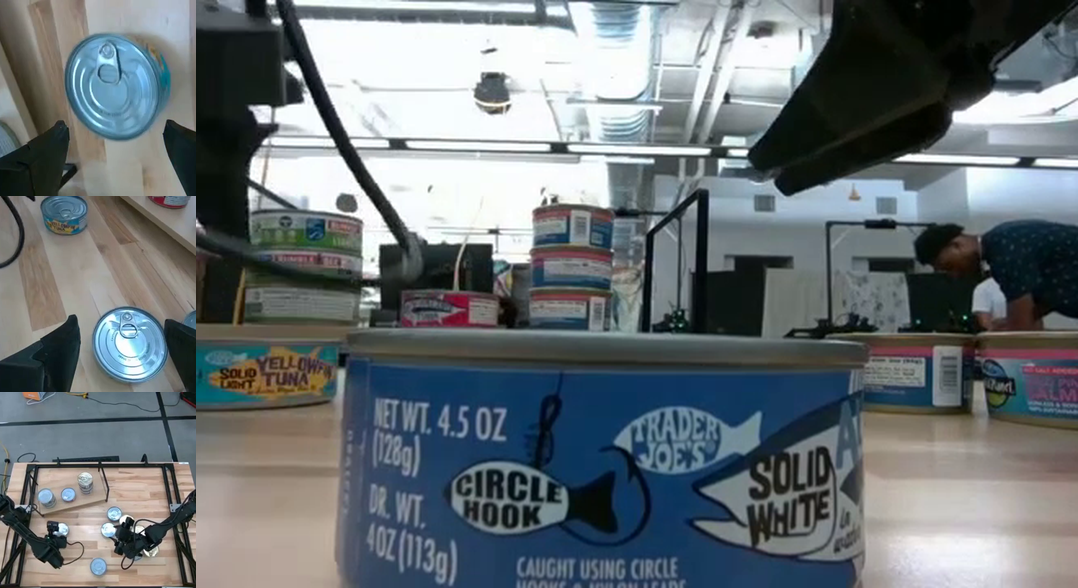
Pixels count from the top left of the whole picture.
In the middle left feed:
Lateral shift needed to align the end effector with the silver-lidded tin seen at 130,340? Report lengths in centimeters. right by 1.4 cm
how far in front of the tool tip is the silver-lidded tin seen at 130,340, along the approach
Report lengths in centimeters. 7.1 cm
